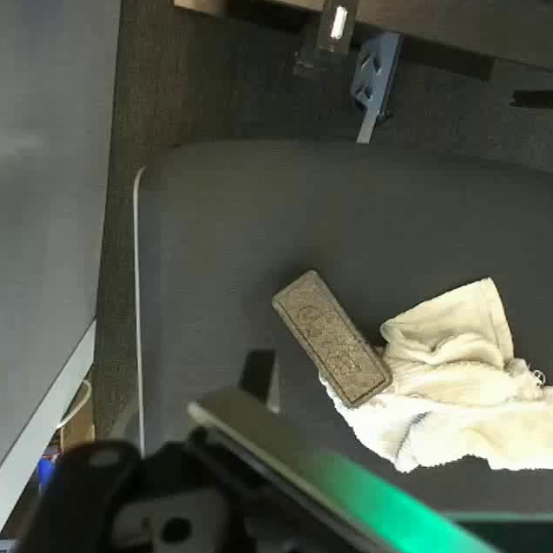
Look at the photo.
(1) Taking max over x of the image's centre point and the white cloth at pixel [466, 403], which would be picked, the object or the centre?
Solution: The object
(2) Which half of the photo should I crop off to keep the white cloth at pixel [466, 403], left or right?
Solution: Left
